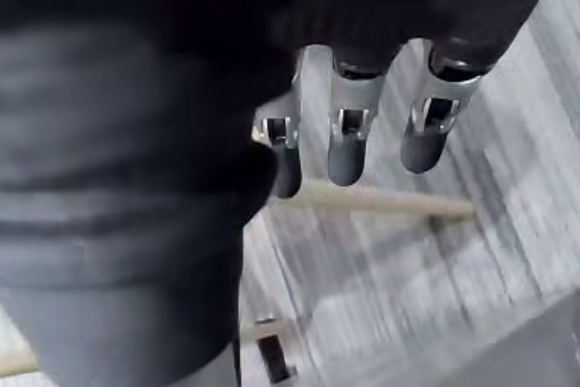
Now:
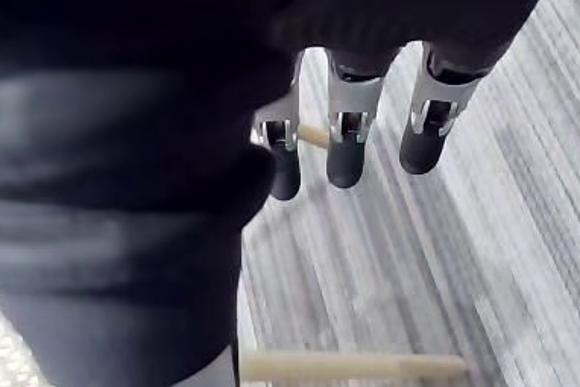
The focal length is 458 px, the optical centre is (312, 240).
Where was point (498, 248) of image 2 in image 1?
[507, 95]
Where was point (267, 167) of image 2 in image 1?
on the gripper
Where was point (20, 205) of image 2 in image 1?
on the gripper
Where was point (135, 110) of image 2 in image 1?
on the gripper
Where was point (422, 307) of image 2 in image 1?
hidden
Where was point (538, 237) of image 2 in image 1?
[545, 81]
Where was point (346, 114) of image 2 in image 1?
on the gripper
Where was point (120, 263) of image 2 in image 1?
on the gripper
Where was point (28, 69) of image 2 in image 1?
on the gripper
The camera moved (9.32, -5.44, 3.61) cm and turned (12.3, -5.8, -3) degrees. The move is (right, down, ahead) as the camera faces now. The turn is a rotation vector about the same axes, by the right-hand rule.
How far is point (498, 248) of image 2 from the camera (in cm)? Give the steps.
In image 1: (507, 95)
Lens distortion: small
Without the rotation = (507, 95) rotated by (-12.3, 5.8, 3) degrees = (560, 205)
Shift in x = 560 - 498 = 62 px
Pixels from centre = 560 - 312 = 248 px
Depth = (focal length * move right - pixels from centre * move ahead) / shift = (458 * 9.32 - 248 * 3.61) / 62 = (4268.56 - 895.28) / 62 = 3373.28 / 62 = 54.4 cm
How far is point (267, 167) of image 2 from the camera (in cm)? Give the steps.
In image 1: it moves with the camera, so can't triangulate
Estimated depth ~ 6.2 cm
